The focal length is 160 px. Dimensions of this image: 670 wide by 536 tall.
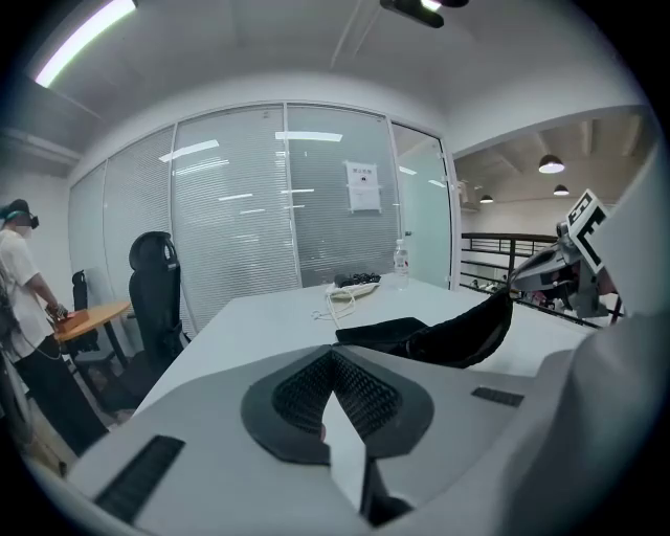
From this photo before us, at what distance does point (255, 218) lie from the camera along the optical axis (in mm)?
1185

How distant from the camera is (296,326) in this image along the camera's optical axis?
0.47 m

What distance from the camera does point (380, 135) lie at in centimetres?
133.7

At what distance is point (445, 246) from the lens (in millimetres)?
1876

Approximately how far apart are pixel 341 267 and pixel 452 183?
74.42 inches

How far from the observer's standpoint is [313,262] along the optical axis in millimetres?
1372

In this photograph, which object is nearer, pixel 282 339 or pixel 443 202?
pixel 282 339

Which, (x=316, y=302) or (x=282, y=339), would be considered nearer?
(x=282, y=339)

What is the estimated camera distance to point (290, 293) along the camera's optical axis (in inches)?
31.44

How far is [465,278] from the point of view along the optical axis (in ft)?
7.09

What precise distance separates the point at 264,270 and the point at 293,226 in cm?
44.6

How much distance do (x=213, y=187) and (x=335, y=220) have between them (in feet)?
3.59

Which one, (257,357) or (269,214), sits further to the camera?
(269,214)

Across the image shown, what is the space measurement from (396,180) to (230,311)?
1796 millimetres

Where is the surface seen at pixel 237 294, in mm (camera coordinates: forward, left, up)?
(1238, 817, -225)

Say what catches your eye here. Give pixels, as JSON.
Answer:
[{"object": "bag", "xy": [449, 333]}, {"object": "black office chair", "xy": [155, 289]}]

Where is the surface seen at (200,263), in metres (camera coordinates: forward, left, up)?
(1.112, 1.111, 0.047)

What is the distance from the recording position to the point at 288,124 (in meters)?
1.10
